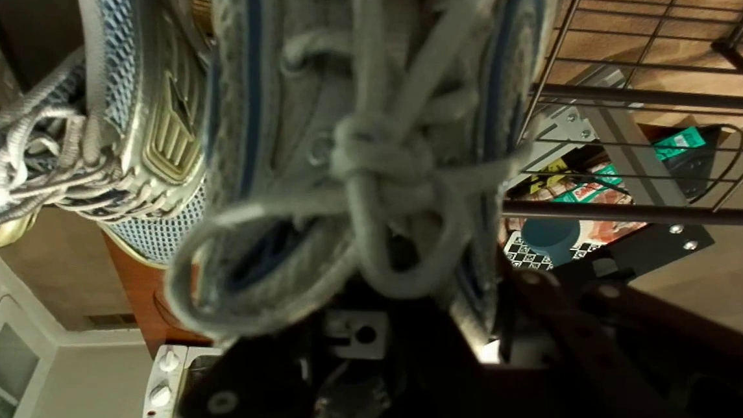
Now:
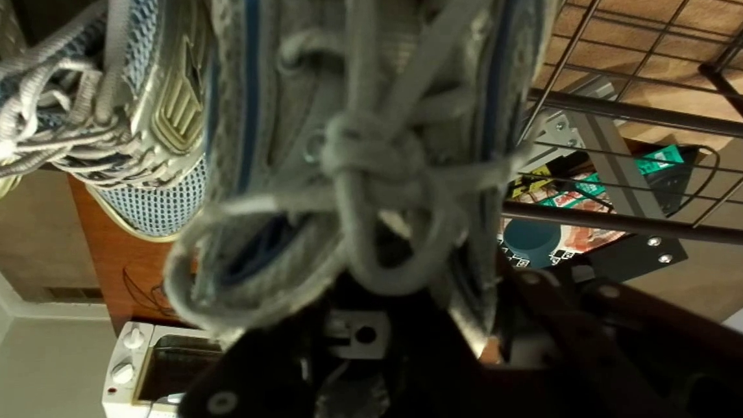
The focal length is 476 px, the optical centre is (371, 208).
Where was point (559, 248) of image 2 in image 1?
[583, 241]
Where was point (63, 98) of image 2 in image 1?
[51, 144]
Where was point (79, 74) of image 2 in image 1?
[64, 120]
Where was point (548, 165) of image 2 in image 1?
[563, 158]
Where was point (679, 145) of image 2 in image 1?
[699, 126]
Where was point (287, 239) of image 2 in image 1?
moved
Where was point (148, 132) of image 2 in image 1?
[141, 166]
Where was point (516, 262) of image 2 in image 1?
[542, 259]
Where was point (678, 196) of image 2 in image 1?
[703, 181]
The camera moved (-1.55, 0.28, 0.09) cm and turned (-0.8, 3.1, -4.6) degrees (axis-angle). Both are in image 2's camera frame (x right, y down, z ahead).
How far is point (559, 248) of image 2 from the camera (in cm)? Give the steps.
Same point in image 1: (583, 241)
Lens distortion: small
Without the rotation = (583, 241) rotated by (0.8, -3.1, 4.6) degrees = (550, 249)
Shift in x = 550 - 559 = -9 px, too small to triangulate
Depth by eye ≈ 57.1 cm
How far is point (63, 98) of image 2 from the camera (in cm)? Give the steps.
Same point in image 1: (51, 144)
Lens distortion: small
Without the rotation = (51, 144) rotated by (0.8, -3.1, 4.6) degrees = (18, 107)
Shift in x = 18 - 63 = -45 px
Pixels from centre = 18 - 371 = -353 px
Depth = (focal length * move right - pixels from centre * move ahead) / shift = (476 * (-1.55) - (-353) * 0.09) / (-45) = (-737.8 - (-31.77)) / (-45) = -706.03 / (-45) = 15.7 cm
